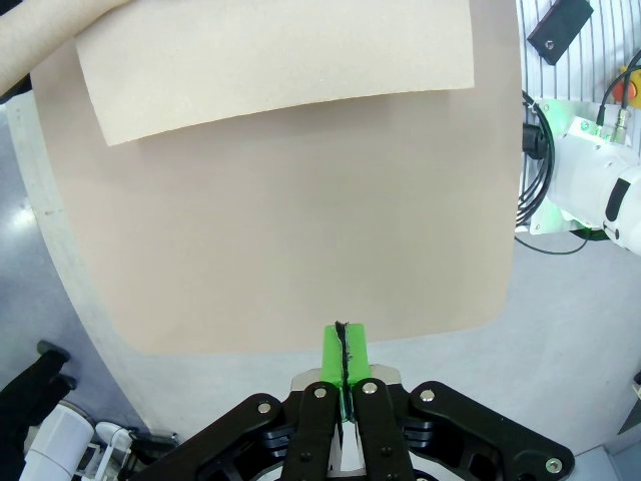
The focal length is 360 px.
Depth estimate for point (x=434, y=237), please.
Close to 427 mm.

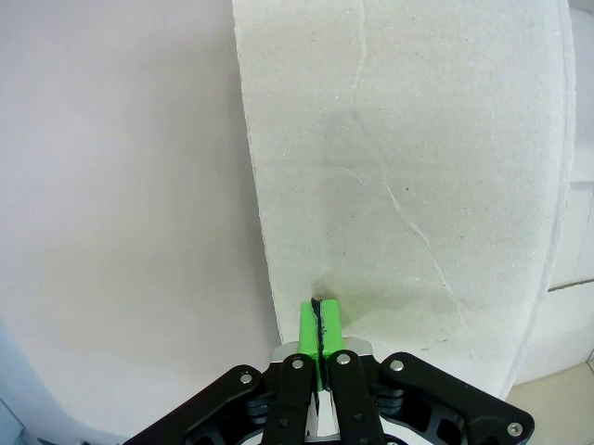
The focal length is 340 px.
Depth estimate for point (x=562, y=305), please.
Close to 222 mm.

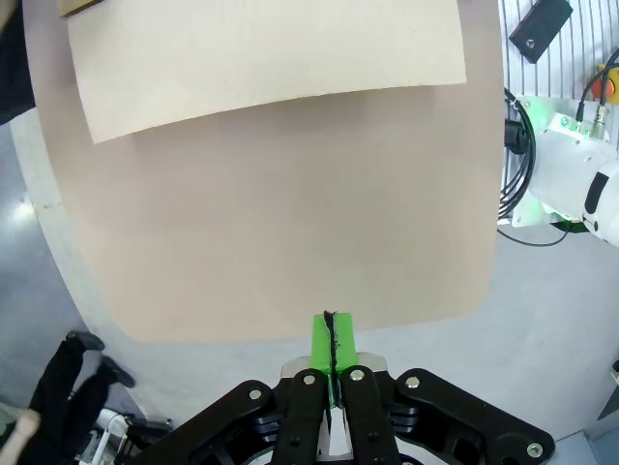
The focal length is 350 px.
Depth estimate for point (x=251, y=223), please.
Close to 428 mm.

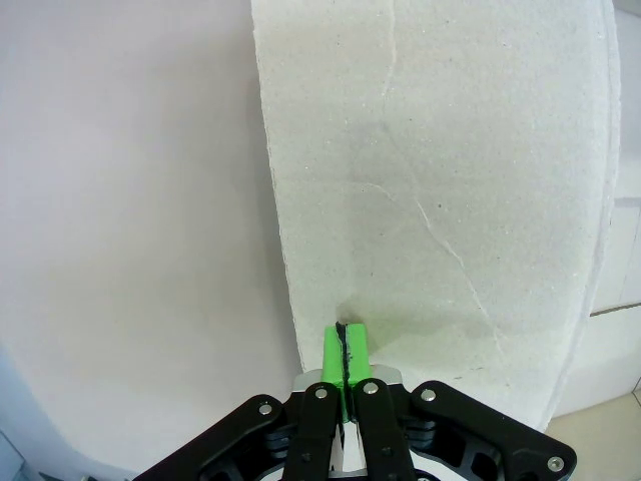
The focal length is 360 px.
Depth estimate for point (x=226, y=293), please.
Close to 229 mm.

